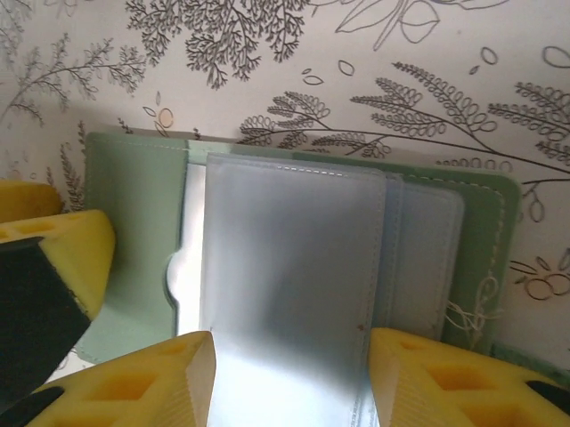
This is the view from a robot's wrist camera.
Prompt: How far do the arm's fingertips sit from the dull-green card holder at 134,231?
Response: ~3.4in

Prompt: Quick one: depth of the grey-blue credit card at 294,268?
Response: ~4.1in

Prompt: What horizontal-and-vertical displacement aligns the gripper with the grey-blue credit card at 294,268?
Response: Right 0.0in, then up 0.5in

